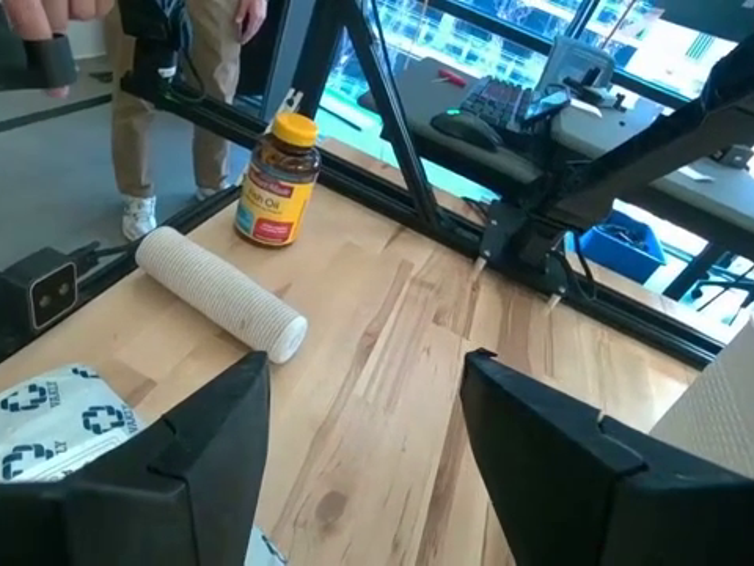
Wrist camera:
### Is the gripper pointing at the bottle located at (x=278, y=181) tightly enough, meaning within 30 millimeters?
no

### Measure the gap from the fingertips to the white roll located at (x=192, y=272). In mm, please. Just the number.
350

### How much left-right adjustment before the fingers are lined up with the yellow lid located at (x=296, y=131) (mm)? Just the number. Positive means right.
-40

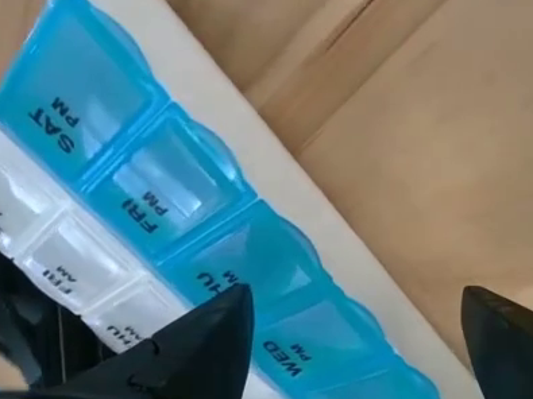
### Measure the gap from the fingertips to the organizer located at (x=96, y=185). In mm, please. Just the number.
73

